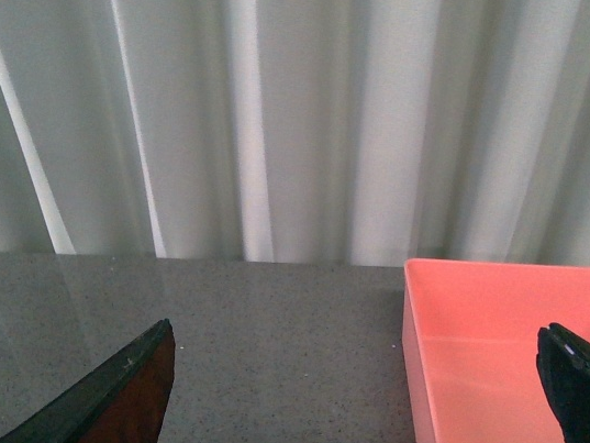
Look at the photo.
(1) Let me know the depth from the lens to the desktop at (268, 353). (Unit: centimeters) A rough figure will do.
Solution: about 50 cm
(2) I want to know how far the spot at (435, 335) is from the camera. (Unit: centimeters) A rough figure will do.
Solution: about 51 cm
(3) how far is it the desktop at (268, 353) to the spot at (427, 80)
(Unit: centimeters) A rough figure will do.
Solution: about 37 cm
